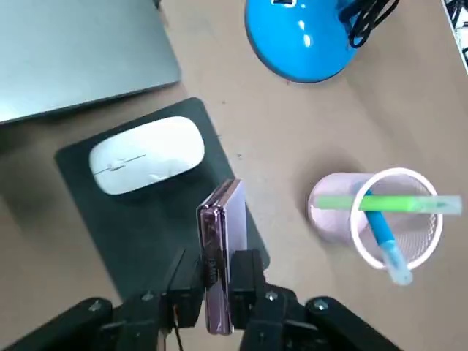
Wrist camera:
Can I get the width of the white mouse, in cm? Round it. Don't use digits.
Six centimetres.
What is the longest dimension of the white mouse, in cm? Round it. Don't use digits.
Eleven centimetres.
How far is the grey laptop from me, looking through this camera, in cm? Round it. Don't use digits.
Twenty-four centimetres.
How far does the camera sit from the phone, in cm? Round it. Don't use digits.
Thirteen centimetres.
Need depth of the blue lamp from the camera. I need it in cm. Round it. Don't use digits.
Thirty-one centimetres.
